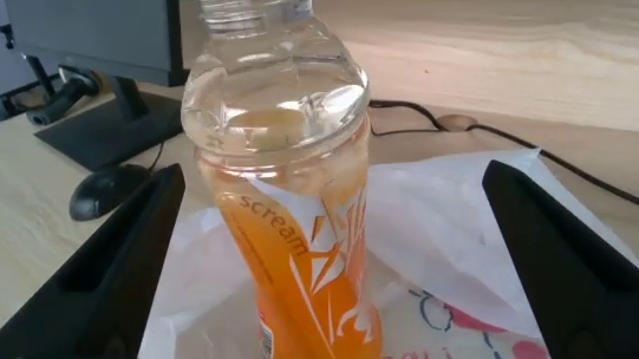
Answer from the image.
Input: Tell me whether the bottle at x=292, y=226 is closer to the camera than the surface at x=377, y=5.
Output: Yes.
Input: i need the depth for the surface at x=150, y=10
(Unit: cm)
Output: 34.6
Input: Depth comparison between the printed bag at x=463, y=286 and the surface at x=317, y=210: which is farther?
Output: printed bag at x=463, y=286
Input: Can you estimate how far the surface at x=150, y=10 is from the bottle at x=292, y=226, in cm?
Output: 32.5
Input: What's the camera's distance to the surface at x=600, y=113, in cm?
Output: 39.0
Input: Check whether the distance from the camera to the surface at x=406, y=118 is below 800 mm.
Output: Yes.
